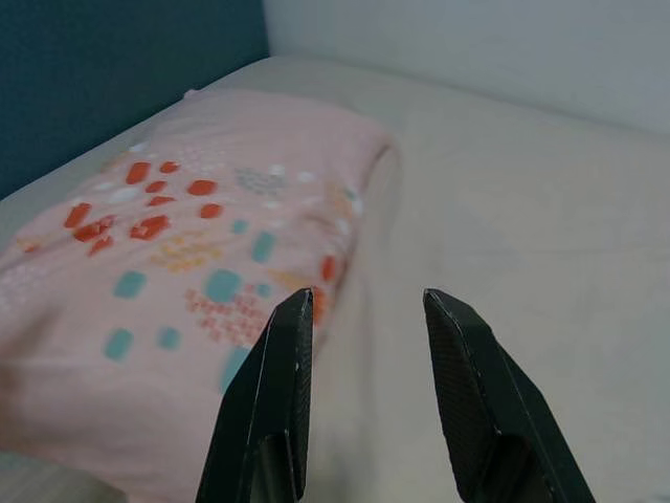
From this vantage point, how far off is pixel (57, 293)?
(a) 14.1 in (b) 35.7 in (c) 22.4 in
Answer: (a) 14.1 in
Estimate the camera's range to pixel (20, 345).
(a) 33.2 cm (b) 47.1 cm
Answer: (a) 33.2 cm
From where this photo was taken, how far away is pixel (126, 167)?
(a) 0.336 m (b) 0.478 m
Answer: (b) 0.478 m
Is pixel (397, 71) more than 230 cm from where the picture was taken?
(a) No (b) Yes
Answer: (a) No
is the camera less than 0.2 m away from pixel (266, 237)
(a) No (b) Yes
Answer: (a) No
